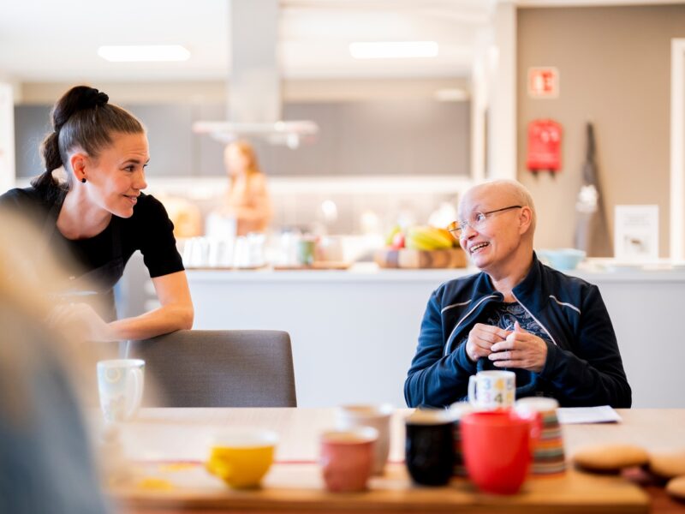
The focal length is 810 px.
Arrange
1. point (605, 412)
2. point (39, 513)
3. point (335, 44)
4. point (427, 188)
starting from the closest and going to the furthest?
point (39, 513) → point (605, 412) → point (335, 44) → point (427, 188)

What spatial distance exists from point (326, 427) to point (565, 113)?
3703 mm

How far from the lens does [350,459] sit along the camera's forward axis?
40.1 inches

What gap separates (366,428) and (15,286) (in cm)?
63

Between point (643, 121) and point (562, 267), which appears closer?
point (562, 267)

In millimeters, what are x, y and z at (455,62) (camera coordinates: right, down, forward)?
(1008, -1724, 7207)

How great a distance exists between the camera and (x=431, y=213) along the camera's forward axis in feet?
24.5

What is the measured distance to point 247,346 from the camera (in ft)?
6.01

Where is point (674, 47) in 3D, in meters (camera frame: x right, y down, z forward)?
(1.92, -1.21, 4.70)

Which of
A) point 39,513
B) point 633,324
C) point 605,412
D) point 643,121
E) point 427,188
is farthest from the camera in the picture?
point 427,188

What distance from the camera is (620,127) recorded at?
187 inches

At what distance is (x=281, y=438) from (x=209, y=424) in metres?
0.18

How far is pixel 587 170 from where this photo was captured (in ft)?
15.4

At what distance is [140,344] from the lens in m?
1.86

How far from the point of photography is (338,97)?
7.68m

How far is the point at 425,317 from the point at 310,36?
4004 mm

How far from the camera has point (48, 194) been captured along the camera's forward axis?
2.04 metres

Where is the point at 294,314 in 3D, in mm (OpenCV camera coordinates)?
(-200, 243, 3406)

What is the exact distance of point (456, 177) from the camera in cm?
721

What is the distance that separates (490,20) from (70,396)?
16.3 feet

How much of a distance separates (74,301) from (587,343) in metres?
1.28

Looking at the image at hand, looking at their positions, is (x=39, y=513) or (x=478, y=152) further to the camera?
(x=478, y=152)
